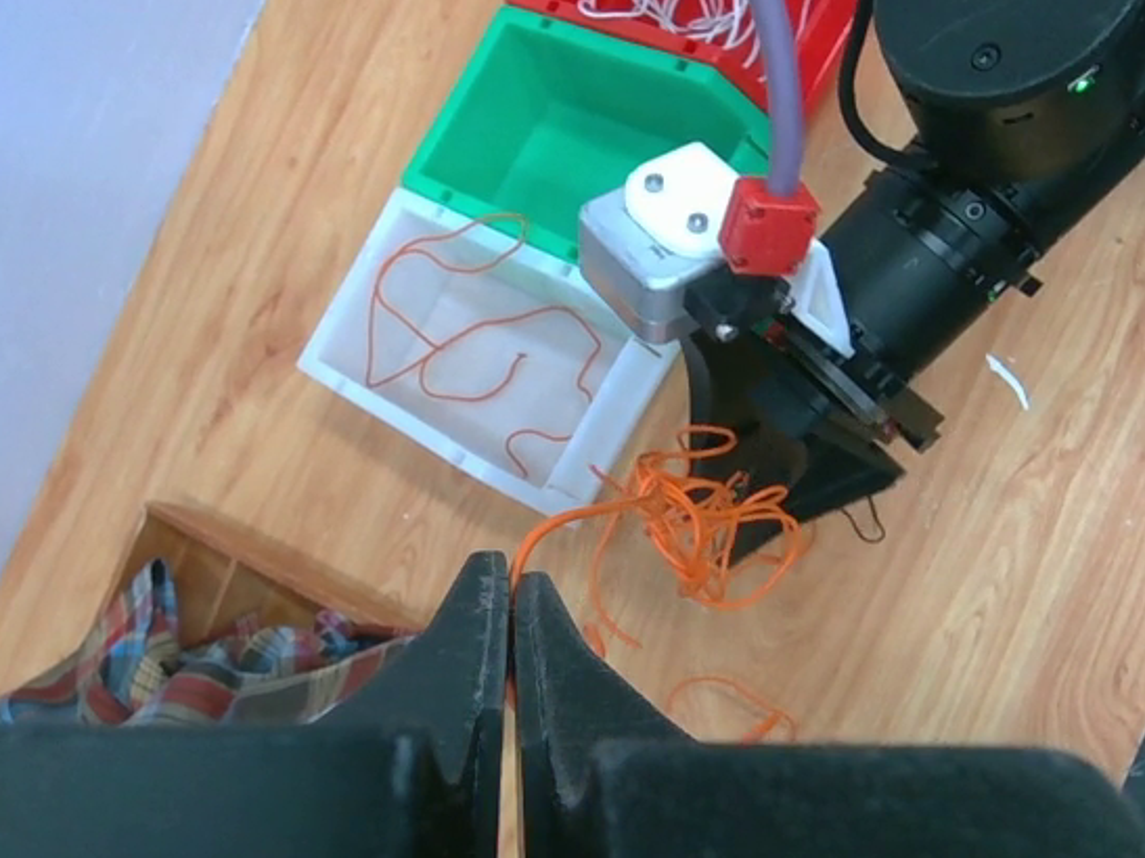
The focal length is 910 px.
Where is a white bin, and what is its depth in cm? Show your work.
Pixel: (472, 369)
Edge pixels: (347, 272), (631, 433)
Apparent size = √((631 - 347)² + (433 - 272)²) = 326 px
Actual size ≈ 18.8 cm
Depth = focal length · actual size / apparent size = 910 · 18.8 / 326 = 52.5 cm
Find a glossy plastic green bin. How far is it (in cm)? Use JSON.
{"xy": [576, 103], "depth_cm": 56.5}
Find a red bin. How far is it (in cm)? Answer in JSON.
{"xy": [681, 44], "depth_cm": 46.7}
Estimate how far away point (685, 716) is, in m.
0.481
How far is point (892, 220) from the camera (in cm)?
28.1
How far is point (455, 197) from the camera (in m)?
0.503
